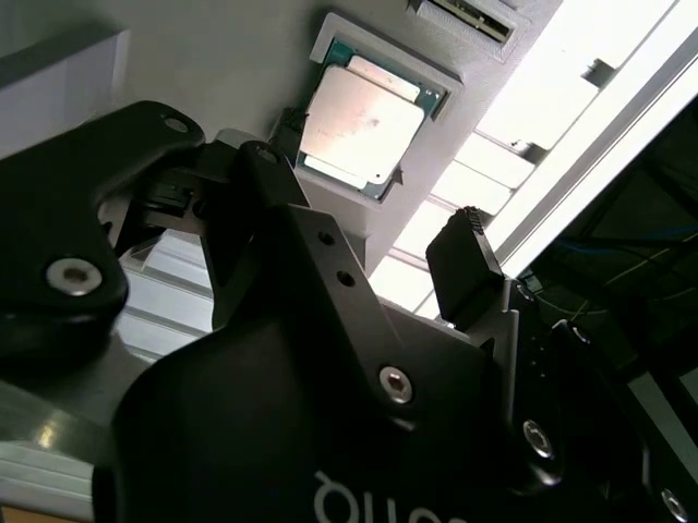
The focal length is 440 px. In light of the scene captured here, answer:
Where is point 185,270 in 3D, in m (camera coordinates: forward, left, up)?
(0.253, 0.094, -0.006)

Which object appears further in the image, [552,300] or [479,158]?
[552,300]

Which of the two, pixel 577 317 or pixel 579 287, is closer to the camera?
pixel 579 287

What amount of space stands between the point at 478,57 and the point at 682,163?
3.802 ft

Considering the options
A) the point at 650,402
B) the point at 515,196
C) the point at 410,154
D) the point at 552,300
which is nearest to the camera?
the point at 410,154

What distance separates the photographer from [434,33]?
16.1cm

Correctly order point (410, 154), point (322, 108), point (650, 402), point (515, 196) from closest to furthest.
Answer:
point (322, 108) → point (410, 154) → point (515, 196) → point (650, 402)

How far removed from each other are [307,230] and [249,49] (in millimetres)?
114

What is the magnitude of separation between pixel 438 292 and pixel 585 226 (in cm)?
116.6

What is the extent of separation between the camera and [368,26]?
0.528 feet

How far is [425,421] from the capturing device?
7.4 centimetres

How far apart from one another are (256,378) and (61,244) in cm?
3.5

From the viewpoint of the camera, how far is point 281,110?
183 millimetres

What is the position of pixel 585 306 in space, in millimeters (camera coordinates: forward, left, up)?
(1356, -753, -148)

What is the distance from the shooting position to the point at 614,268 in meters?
1.240

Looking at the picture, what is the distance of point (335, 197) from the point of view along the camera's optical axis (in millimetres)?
209

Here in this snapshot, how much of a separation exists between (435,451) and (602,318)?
5.108ft

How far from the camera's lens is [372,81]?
162 millimetres

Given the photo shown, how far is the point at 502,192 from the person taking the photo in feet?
0.696

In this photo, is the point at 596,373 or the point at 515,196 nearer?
the point at 596,373

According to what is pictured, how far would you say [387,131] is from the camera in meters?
0.172

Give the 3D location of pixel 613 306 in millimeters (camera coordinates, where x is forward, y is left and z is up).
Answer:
(1274, -793, -139)

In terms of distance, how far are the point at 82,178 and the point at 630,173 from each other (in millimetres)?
1241
